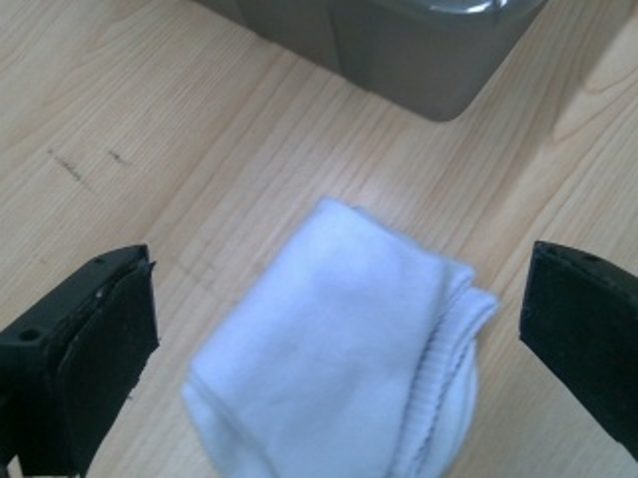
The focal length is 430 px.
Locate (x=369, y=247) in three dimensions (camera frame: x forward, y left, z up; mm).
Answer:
(154, -18, -3)

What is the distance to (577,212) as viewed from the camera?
17.7cm

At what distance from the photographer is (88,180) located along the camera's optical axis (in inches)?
8.39

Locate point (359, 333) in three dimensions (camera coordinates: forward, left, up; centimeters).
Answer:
(14.6, -1.3, -3.2)

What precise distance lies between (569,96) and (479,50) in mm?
78

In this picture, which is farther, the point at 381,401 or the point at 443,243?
the point at 443,243

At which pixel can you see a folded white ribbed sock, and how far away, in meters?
[339, 349], 0.145 meters

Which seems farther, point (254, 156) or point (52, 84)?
point (52, 84)

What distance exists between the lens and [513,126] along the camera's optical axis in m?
0.19

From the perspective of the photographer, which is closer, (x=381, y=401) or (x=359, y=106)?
(x=381, y=401)

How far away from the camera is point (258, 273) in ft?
0.62

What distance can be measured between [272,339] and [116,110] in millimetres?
156

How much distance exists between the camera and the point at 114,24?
239 millimetres

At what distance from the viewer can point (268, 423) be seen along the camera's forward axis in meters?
0.14

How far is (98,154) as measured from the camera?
0.711 ft

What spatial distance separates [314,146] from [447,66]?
70 millimetres

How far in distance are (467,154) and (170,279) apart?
142 millimetres

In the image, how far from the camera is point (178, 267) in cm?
19.3
